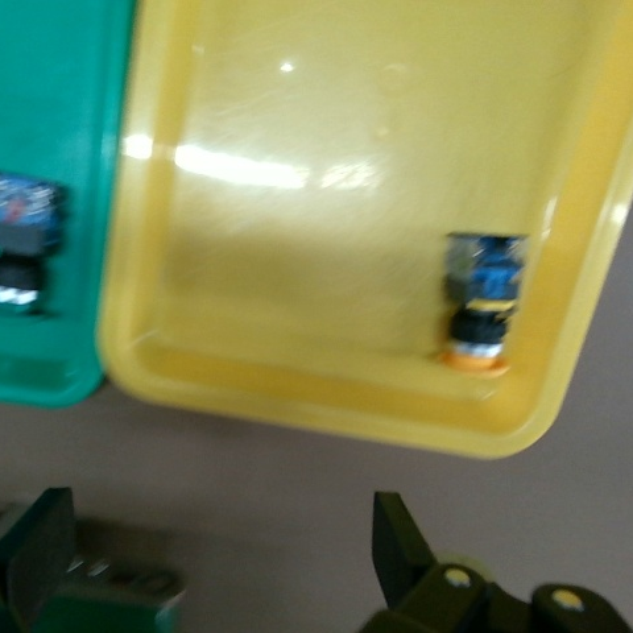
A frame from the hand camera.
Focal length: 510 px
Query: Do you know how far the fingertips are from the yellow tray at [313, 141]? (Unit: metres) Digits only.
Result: 0.201
